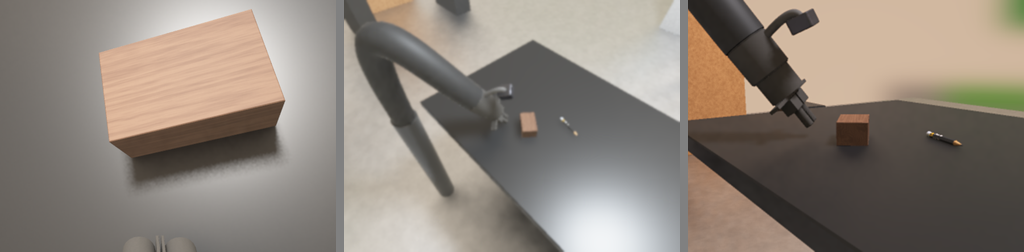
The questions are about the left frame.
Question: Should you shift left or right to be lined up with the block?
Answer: Right

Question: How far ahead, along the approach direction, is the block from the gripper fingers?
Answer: Approximately 0.023 meters

